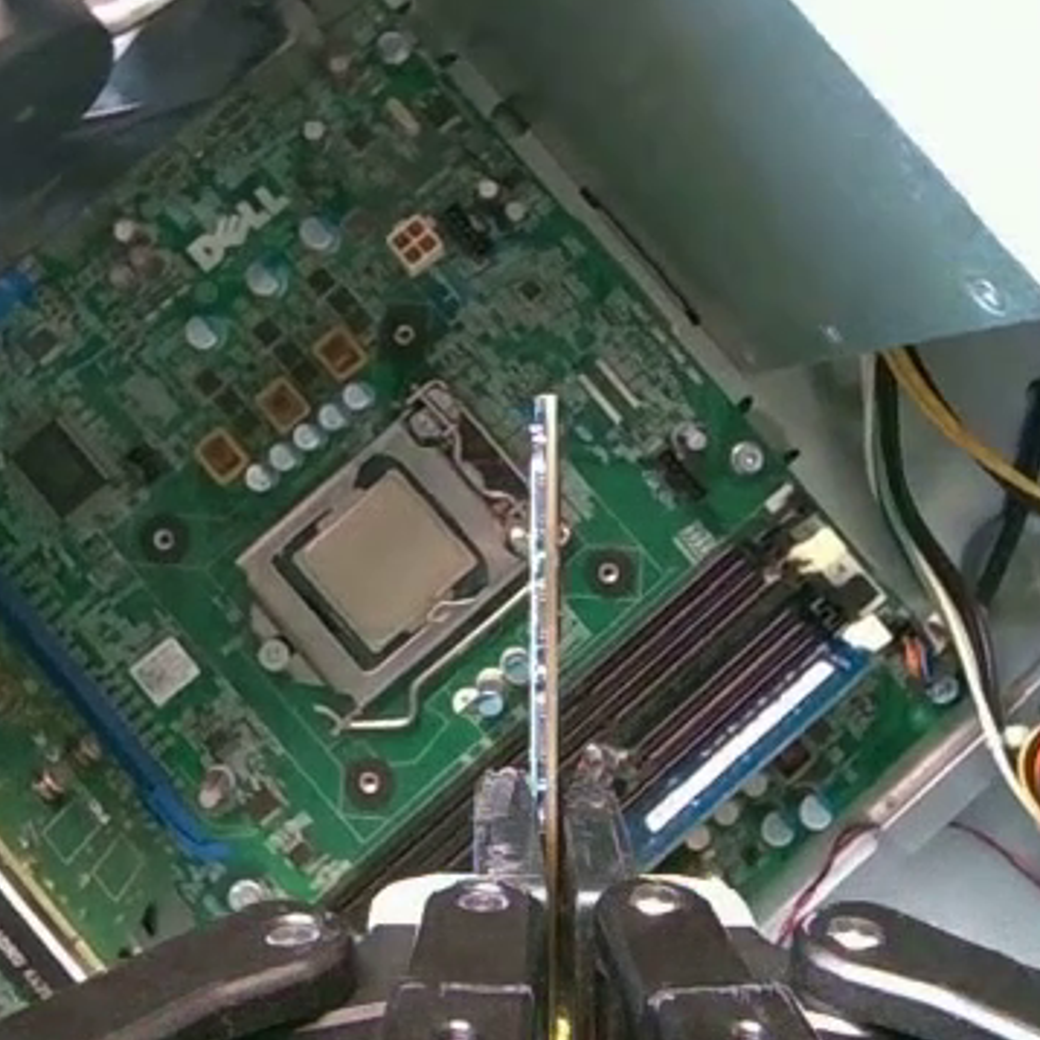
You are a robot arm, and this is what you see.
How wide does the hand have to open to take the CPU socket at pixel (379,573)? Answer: 6.6 cm.
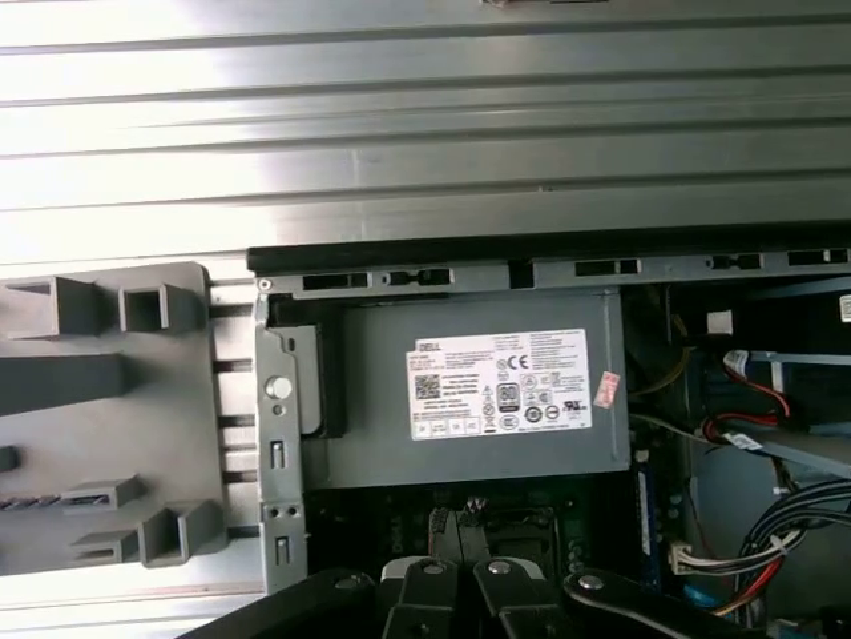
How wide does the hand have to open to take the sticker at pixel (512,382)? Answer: 4.1 cm.
